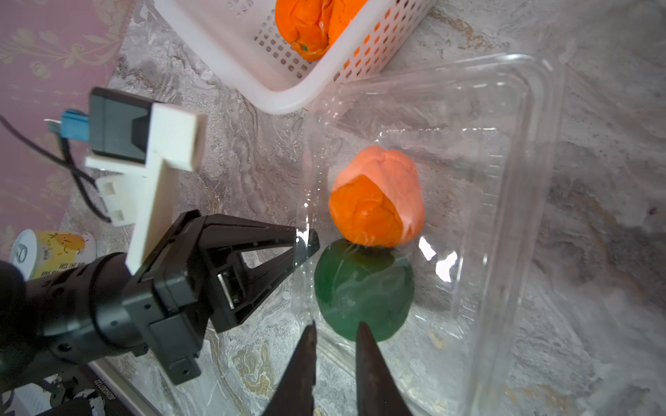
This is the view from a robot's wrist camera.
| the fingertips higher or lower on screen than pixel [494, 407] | higher |
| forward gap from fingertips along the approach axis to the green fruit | 0.049 m |
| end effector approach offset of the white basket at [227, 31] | 0.280 m |
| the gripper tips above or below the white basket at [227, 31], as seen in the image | below |
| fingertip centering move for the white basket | left: 0.131 m, up: 0.137 m |
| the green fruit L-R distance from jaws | right: 0.019 m |
